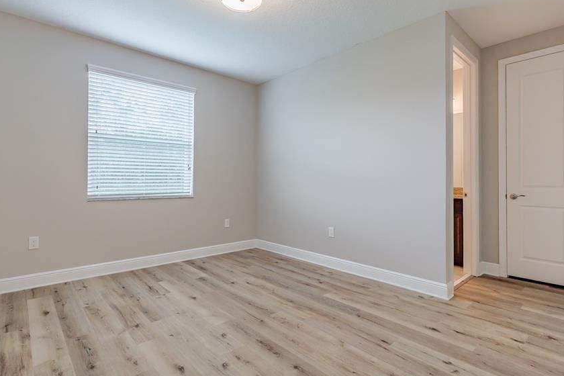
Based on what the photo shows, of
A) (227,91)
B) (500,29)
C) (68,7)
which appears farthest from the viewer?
(227,91)

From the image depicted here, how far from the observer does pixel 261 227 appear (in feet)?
16.0

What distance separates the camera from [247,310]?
2.53 m

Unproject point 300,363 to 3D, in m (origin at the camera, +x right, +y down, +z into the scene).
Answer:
(0.10, 1.02, 1.82)

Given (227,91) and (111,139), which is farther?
(227,91)

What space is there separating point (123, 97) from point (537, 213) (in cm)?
475

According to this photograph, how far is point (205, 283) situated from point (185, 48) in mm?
2694

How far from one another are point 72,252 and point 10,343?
4.50 feet

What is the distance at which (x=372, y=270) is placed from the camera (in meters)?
3.42

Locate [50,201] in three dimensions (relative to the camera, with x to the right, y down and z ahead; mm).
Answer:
(-2380, 132, 3005)

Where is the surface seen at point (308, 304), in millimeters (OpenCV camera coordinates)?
(218, 1003, 2690)

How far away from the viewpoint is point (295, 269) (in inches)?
147

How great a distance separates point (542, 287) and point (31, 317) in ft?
15.1

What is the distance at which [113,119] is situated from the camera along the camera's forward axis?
342 centimetres

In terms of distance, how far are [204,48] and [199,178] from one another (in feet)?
5.58

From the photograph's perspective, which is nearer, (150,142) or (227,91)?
(150,142)

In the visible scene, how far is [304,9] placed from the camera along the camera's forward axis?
2.77m

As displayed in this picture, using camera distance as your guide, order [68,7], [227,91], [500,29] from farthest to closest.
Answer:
1. [227,91]
2. [500,29]
3. [68,7]

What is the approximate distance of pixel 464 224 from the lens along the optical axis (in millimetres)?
3654

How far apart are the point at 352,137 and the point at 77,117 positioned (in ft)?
10.1

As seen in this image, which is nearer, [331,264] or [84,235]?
[84,235]

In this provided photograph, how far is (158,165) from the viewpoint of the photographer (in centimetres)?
385

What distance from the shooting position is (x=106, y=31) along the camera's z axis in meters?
3.08
